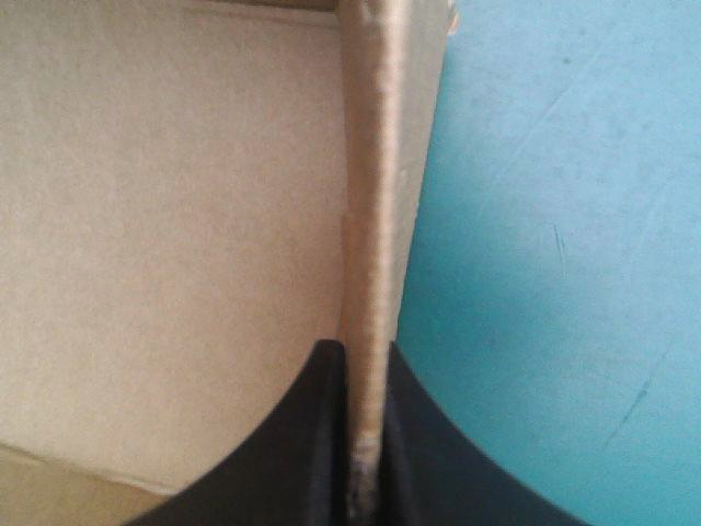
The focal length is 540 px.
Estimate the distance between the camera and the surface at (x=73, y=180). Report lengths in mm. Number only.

193

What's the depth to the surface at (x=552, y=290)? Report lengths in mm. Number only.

175

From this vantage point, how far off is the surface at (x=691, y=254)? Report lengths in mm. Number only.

167

